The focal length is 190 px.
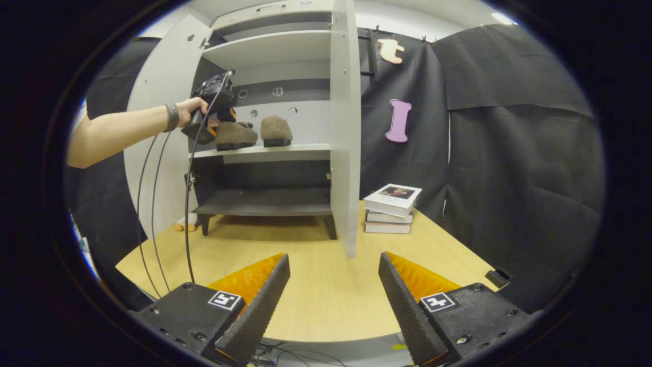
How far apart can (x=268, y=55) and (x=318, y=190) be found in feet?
2.225

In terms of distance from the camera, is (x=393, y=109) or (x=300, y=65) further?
(x=393, y=109)

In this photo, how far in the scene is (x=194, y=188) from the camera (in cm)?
50.0

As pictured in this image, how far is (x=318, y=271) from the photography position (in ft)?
1.292

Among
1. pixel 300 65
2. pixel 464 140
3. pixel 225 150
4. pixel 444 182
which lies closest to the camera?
pixel 225 150

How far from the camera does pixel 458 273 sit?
31.8 cm

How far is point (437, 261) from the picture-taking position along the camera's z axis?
38.7 cm

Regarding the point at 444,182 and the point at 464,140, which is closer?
the point at 464,140

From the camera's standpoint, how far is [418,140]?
0.989 m

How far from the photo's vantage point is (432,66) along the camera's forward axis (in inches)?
33.56

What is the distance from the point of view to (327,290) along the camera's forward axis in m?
0.328

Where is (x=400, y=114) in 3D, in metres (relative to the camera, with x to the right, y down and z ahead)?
(0.444, -0.474, 0.959)

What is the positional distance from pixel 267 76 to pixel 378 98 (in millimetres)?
642

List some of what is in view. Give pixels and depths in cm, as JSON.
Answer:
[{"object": "wooden table", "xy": [322, 283], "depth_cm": 34.9}]

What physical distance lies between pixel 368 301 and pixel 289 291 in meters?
0.168

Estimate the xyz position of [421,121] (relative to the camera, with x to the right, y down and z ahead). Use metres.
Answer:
(0.594, -0.443, 0.960)

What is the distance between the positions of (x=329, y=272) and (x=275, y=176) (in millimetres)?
512

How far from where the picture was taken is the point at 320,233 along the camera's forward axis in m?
0.578
